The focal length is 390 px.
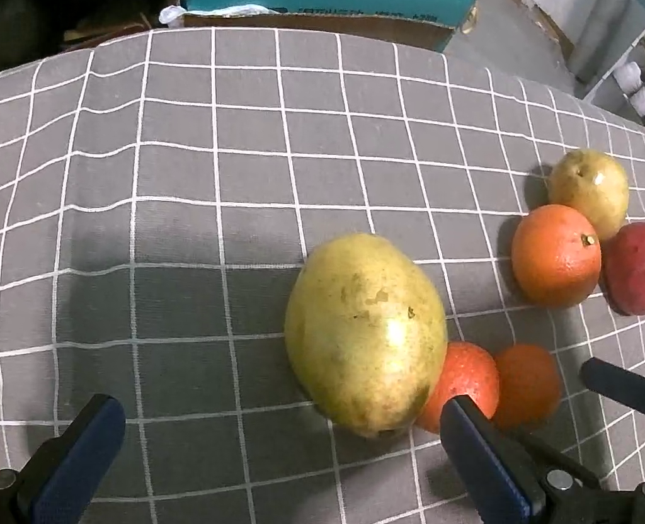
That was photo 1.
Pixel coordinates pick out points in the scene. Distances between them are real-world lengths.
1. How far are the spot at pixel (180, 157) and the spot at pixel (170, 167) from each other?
About 0.8 cm.
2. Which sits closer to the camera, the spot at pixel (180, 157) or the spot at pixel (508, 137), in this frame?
The spot at pixel (180, 157).
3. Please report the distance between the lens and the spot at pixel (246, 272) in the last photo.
About 17.3 cm.
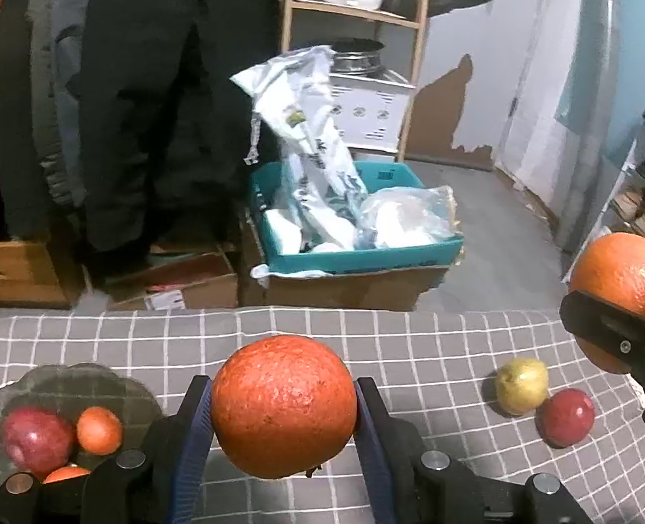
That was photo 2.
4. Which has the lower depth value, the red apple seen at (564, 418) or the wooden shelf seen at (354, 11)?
The red apple.
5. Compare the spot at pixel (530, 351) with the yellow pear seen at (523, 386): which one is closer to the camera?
The yellow pear seen at (523, 386).
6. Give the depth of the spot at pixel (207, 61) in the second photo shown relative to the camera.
About 51.6 cm.
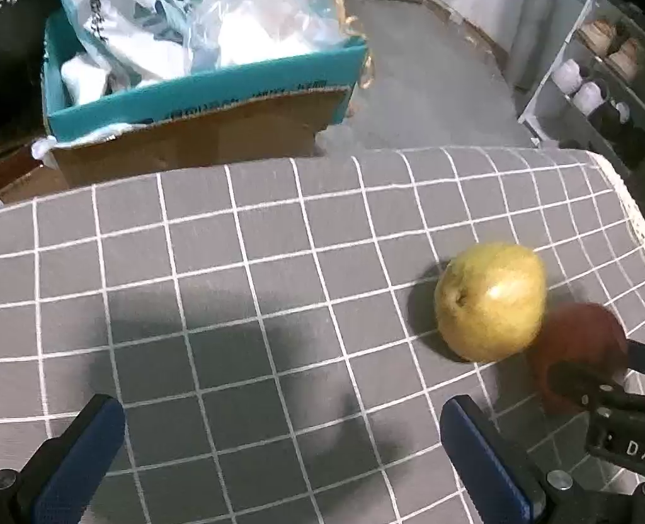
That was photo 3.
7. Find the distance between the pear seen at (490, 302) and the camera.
About 17.5 cm.
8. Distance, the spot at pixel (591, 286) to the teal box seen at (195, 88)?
About 39.4 cm.
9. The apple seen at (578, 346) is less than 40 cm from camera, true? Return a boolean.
True
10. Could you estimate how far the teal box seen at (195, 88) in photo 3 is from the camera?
About 32.5 cm.
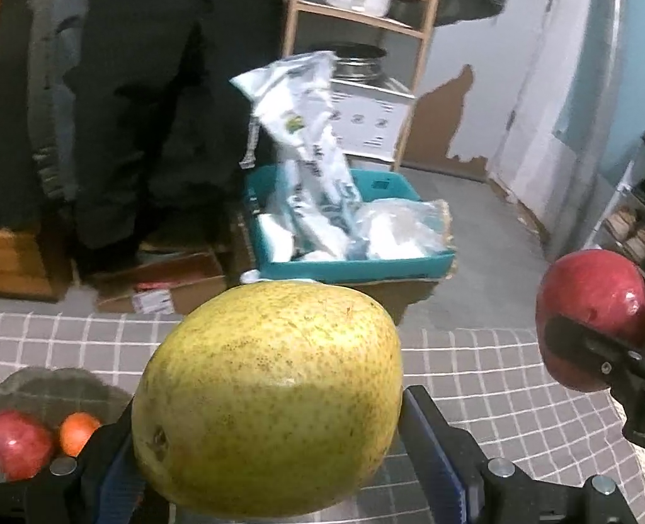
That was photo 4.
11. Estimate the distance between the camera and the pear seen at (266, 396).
About 6.7 cm.
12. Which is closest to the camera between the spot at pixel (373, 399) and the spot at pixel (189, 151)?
The spot at pixel (373, 399).
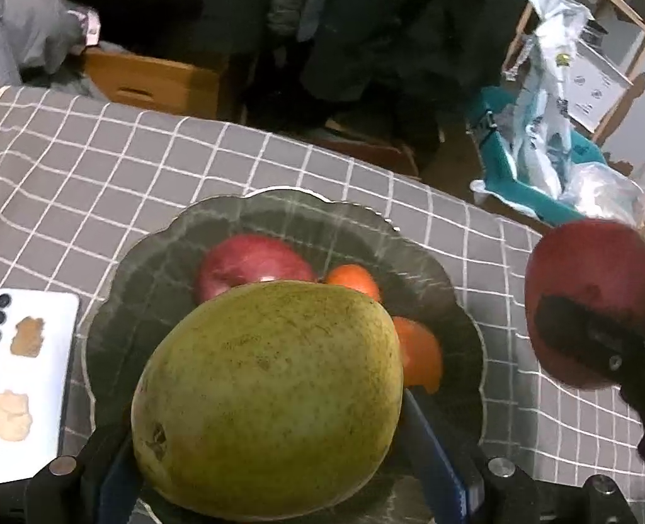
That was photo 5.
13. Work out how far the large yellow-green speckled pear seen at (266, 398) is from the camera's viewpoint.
About 6.7 cm.
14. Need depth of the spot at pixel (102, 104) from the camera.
About 30.8 cm.
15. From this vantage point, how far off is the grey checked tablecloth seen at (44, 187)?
About 26.7 cm.
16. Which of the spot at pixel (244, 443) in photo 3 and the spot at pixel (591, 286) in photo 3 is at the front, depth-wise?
The spot at pixel (244, 443) in photo 3.
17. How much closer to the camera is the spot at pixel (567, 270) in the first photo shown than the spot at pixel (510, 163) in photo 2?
163.3 cm.
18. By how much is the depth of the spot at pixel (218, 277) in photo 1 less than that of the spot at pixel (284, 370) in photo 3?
2.9 cm.
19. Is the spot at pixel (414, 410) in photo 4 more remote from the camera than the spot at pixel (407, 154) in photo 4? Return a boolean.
False
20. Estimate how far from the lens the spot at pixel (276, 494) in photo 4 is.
About 6.8 cm.
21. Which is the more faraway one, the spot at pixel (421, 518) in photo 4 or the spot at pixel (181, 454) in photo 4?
The spot at pixel (421, 518) in photo 4.
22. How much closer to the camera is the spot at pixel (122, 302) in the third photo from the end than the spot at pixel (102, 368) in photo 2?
13.4 cm.
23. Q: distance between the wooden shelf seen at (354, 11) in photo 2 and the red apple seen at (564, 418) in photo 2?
About 78.0 cm.
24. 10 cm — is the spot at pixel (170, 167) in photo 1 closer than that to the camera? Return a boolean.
False
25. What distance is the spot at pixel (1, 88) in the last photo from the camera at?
About 28.9 cm.
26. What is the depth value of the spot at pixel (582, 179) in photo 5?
About 54.3 cm.
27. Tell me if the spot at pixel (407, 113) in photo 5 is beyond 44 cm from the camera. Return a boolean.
True
